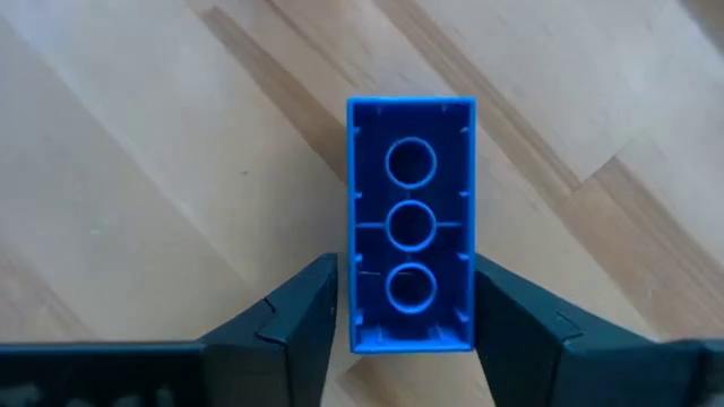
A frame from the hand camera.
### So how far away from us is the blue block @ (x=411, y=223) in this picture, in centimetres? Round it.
Approximately 10 centimetres.

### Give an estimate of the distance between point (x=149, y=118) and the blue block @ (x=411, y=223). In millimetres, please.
Approximately 89 millimetres.

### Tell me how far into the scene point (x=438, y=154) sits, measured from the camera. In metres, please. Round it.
Approximately 0.10 metres.

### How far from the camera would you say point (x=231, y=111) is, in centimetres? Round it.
Approximately 12 centimetres.

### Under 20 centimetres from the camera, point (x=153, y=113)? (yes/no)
Yes.

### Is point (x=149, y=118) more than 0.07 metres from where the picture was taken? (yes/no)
Yes.

